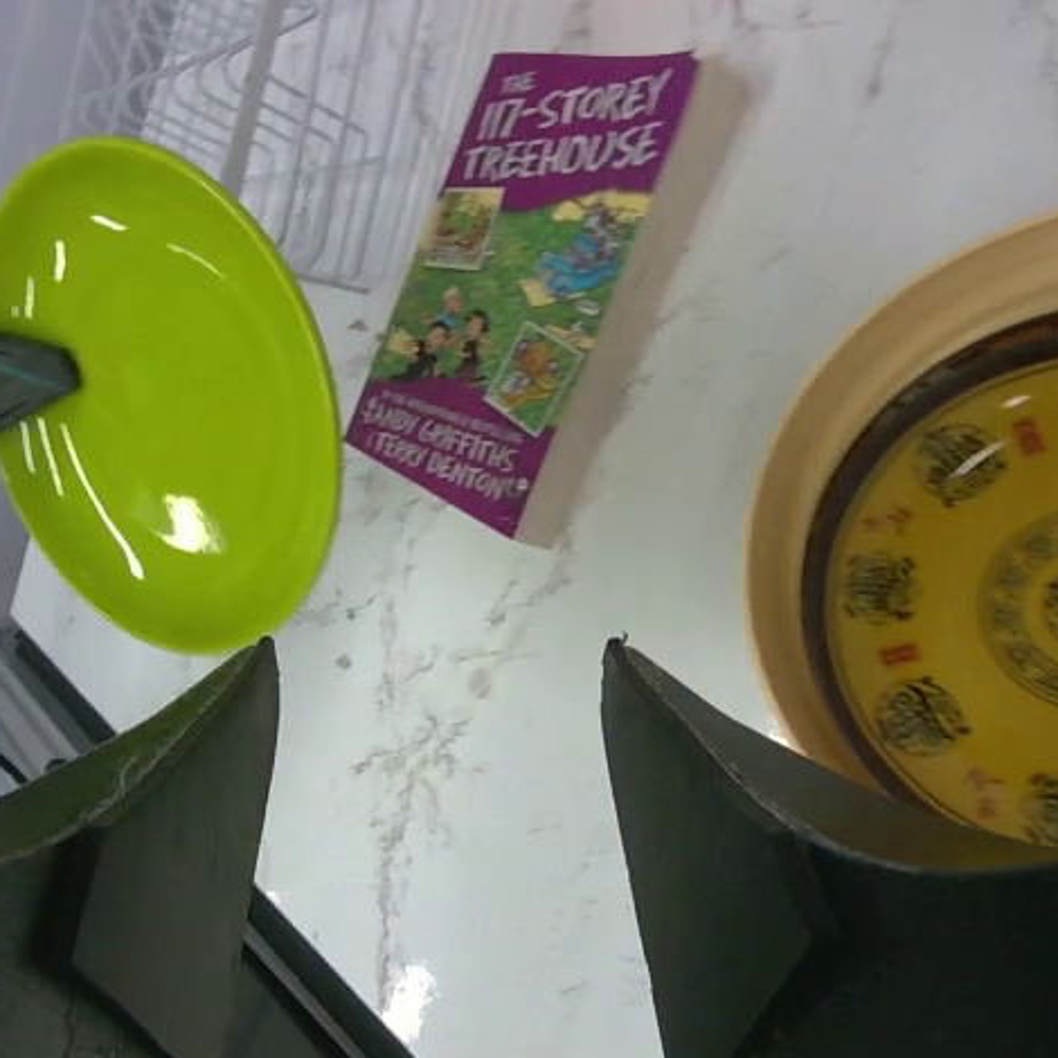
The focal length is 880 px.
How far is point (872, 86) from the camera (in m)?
0.310
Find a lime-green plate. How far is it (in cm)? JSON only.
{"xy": [176, 485], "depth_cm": 28.3}
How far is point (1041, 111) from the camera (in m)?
0.273
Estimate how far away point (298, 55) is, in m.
0.563
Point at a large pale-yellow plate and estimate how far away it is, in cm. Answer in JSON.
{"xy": [962, 579], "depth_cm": 25.6}
